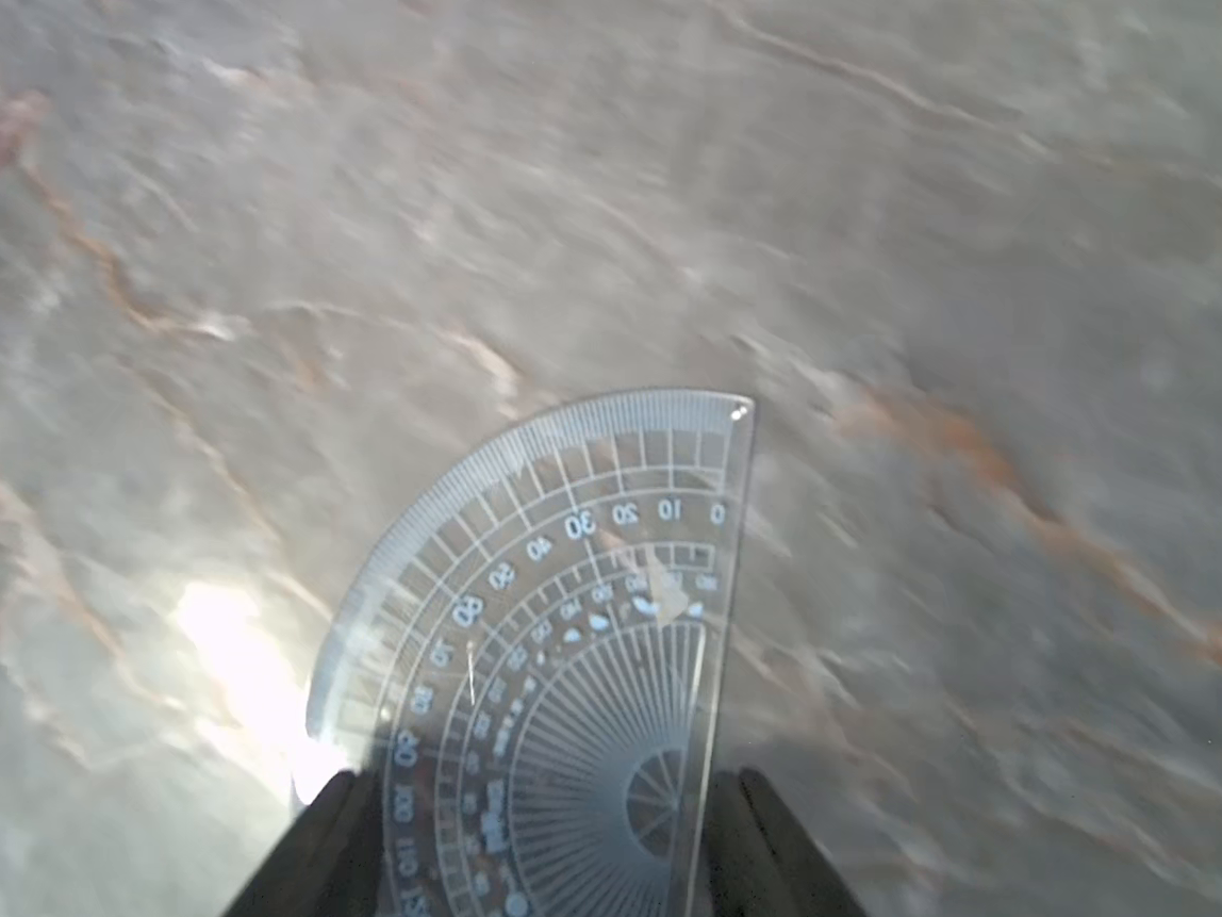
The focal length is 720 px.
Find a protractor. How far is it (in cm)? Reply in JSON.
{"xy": [516, 674], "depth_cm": 9.9}
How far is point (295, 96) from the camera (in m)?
0.111
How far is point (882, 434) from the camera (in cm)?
10.2
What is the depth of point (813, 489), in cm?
10.2
